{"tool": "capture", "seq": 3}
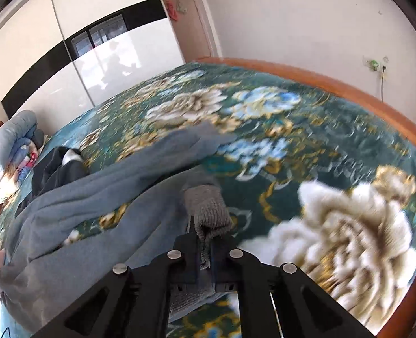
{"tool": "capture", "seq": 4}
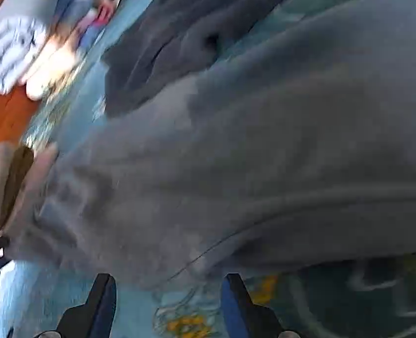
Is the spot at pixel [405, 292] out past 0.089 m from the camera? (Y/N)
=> Y
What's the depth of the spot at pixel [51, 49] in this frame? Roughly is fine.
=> 1.0 m
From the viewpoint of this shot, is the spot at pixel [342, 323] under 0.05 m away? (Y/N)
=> N
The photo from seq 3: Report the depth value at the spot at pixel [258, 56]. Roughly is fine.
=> 2.0 m
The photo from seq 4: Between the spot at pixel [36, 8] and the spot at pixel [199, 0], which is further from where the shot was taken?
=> the spot at pixel [36, 8]
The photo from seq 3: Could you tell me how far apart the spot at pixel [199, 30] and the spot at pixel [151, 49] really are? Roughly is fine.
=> 1.8 m
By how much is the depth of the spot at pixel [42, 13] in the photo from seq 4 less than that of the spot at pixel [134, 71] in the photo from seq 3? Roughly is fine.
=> 0.6 m
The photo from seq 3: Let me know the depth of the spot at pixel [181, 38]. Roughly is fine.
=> 2.5 m
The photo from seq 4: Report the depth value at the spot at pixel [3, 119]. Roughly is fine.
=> 1.0 m
